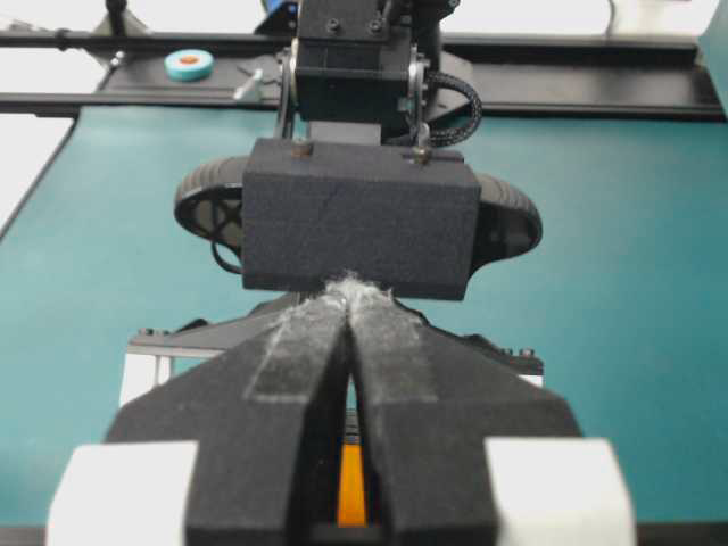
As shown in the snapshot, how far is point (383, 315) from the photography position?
3.96 inches

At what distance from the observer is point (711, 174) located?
675mm

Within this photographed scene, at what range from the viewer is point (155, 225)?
617mm

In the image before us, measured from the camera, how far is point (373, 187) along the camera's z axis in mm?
193

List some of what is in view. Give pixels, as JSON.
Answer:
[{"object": "thin orange strip", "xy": [354, 484]}]

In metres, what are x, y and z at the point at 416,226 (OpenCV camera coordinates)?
(0.015, -0.015, 0.197)

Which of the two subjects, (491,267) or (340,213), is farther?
(491,267)

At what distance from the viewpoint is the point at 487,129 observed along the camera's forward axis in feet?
2.469

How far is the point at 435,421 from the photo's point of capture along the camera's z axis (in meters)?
0.063

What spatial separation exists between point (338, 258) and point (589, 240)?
44.3 centimetres

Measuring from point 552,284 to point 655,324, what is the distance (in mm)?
78

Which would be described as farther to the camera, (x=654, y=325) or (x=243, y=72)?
(x=243, y=72)

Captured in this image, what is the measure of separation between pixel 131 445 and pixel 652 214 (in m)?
0.631

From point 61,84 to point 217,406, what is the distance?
34.06 inches

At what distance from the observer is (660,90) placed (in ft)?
2.636

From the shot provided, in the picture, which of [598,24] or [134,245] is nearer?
[134,245]

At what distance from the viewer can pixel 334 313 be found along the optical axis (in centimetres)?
10.3

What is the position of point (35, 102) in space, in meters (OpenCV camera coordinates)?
(-0.344, -0.192, 0.784)
